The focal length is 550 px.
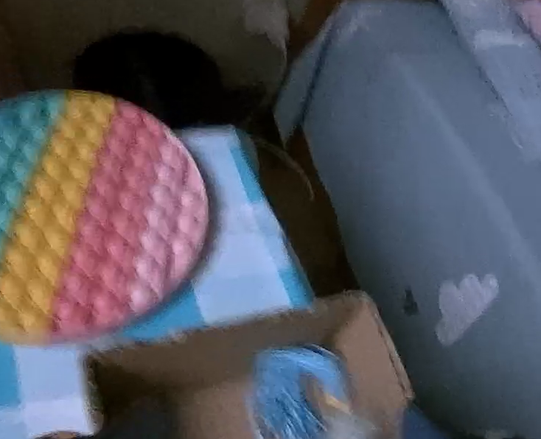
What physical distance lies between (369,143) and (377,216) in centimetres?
11.4

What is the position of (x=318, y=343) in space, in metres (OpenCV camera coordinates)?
(0.025, 0.063, 0.274)

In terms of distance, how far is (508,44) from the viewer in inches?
30.26

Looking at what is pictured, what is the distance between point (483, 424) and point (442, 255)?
226mm

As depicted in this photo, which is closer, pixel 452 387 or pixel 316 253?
pixel 452 387

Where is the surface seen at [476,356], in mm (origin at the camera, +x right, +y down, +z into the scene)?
(256, 167, 632)

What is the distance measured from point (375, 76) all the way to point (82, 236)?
0.612 metres

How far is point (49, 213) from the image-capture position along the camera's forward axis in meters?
0.309

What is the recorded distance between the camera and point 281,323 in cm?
24.0

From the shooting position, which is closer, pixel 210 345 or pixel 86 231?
pixel 210 345

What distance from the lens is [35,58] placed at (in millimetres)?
971

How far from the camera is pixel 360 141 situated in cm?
85.3

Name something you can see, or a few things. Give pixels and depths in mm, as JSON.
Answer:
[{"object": "open cardboard box", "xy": [170, 364], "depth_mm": 232}, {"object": "round pop-it disc", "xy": [59, 217], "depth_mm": 309}, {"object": "blue sheet", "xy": [472, 224], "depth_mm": 640}]

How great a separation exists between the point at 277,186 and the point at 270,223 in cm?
71.3

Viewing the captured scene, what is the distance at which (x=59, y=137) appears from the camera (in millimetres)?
347

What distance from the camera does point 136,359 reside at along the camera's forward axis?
216 millimetres

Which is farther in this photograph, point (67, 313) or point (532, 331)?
point (532, 331)

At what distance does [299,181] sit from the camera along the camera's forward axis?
1067 millimetres
